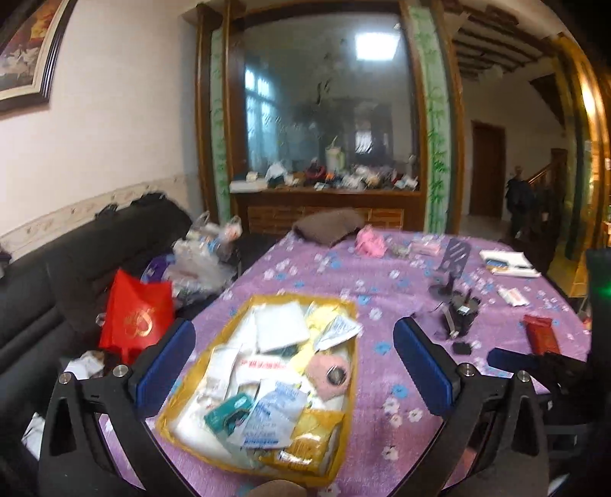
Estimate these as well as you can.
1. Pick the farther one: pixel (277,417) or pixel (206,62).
pixel (206,62)
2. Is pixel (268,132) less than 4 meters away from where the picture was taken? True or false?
true
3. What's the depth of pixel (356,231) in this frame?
about 0.77 meters
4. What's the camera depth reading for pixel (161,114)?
about 1.30 meters
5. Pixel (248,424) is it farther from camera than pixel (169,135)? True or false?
false
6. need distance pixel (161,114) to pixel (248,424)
about 1.86 meters
